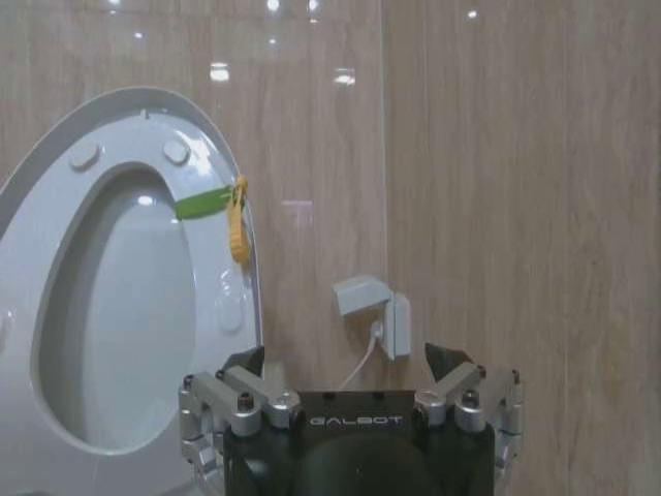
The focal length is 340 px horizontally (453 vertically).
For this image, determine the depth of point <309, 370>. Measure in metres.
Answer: approximately 0.79 m
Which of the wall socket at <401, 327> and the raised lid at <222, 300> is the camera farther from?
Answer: the wall socket
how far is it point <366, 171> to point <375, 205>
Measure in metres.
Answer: approximately 0.07 m
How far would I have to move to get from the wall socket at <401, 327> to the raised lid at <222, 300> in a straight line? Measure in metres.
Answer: approximately 0.39 m
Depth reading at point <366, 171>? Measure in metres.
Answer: approximately 0.83 m
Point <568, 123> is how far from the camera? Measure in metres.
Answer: approximately 0.32 m
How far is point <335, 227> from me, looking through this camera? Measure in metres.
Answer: approximately 0.81 m
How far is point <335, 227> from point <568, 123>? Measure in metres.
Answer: approximately 0.55 m
